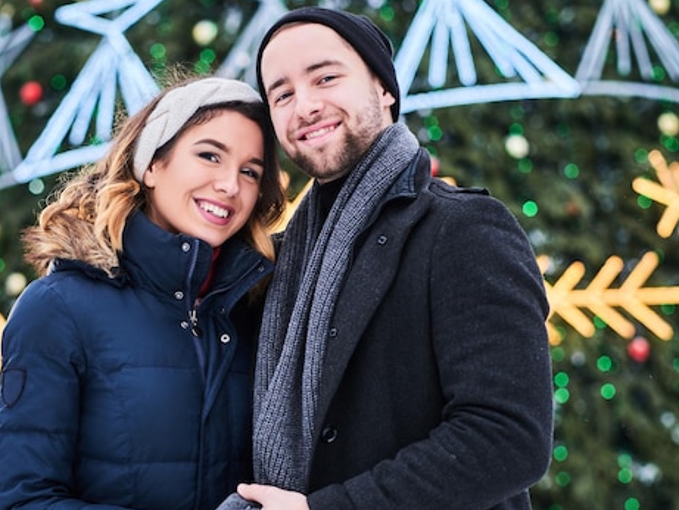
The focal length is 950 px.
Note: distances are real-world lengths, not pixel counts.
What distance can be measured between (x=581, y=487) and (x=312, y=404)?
9.31 feet

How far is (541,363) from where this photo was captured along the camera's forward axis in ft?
4.67

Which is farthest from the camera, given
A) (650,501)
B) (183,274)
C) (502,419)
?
(650,501)

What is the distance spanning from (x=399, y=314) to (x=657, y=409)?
320 cm

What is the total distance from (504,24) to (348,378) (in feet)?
9.65

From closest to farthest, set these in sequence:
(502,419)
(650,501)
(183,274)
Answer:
(502,419)
(183,274)
(650,501)

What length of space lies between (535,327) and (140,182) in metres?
0.83

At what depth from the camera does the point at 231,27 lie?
15.5 ft

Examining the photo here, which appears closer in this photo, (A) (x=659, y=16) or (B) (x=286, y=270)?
(B) (x=286, y=270)

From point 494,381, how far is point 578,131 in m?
3.53

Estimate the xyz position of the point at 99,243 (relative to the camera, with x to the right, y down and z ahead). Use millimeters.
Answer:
(-428, -20, 1692)

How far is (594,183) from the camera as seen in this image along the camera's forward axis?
15.0 ft

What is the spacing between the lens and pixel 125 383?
5.16 feet

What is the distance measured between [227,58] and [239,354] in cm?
309

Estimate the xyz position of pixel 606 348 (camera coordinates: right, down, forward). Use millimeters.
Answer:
(1208, 424, 4283)

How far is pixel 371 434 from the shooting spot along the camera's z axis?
4.87 feet

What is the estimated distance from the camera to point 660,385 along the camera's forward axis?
441 cm

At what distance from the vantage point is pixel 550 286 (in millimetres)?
4281

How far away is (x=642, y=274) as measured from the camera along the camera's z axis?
439 centimetres

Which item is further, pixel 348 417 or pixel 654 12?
pixel 654 12

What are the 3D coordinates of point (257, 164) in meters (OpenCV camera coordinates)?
(-0.16, -0.18, 1.88)

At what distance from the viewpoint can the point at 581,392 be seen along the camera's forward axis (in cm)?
418

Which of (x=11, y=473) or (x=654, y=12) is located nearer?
(x=11, y=473)
